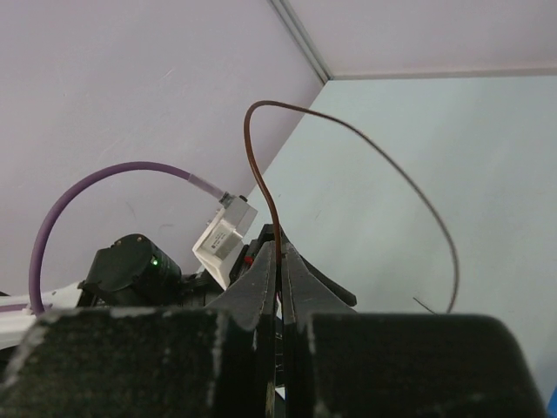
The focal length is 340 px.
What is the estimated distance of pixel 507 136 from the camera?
56.8cm

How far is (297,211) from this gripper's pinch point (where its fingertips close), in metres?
0.618

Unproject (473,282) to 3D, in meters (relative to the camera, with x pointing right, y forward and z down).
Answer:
(0.272, 0.482, 0.102)

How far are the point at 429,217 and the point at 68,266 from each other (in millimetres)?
724

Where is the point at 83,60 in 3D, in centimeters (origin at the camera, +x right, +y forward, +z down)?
(-37.7, 63.5, -28.5)

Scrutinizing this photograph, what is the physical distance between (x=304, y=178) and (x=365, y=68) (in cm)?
34.4

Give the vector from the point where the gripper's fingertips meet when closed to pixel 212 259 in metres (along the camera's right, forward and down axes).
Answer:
(-0.056, 0.131, 0.023)

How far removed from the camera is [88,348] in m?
0.032

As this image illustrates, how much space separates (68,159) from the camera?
663 mm

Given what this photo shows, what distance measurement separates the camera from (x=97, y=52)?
64.6 centimetres

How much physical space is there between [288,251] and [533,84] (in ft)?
2.234

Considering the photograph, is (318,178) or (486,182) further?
(318,178)

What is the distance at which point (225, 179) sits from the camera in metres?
0.898

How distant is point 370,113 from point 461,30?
0.237 metres

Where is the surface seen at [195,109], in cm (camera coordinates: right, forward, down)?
(-20.4, 79.7, -23.9)

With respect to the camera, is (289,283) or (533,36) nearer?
(289,283)

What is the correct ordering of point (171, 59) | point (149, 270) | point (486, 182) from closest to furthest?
point (149, 270) → point (486, 182) → point (171, 59)

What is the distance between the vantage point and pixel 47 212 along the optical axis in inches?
26.09

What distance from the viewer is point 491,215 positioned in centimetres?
51.6

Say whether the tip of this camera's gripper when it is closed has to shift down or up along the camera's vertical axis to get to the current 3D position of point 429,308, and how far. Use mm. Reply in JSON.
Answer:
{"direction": "down", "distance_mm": 126}

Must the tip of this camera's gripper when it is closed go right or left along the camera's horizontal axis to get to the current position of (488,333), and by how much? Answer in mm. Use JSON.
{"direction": "right", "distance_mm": 21}

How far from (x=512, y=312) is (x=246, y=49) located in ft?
2.521

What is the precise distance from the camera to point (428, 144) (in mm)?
653

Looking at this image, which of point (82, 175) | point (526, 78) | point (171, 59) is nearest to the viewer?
point (526, 78)

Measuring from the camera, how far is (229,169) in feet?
2.935

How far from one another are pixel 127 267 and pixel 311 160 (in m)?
0.604

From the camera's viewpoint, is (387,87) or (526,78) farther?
(387,87)
